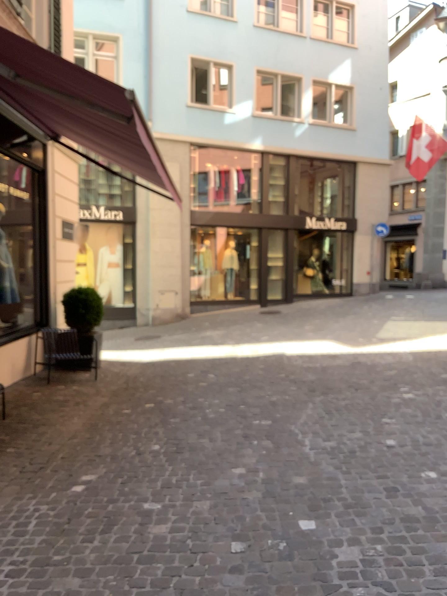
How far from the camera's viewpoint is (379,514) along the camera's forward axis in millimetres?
2816

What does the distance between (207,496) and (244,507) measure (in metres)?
0.30

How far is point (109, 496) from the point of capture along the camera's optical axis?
10.7 ft

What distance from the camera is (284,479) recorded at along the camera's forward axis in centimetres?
338

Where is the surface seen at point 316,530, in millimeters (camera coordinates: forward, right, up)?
(2678, 492, -1251)

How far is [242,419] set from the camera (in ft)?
15.6

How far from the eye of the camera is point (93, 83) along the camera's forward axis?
11.7 ft

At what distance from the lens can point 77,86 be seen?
3555 millimetres

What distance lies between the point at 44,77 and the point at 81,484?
290cm

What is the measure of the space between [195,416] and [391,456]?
195 cm

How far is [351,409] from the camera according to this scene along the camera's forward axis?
4887 mm

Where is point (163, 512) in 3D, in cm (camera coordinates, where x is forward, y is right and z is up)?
(300, -37, -129)

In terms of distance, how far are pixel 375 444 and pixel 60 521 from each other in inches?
94.1

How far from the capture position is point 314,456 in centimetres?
378

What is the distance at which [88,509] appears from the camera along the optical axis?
308cm

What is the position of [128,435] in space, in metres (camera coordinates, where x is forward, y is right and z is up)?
(4.52, -0.87, -1.25)
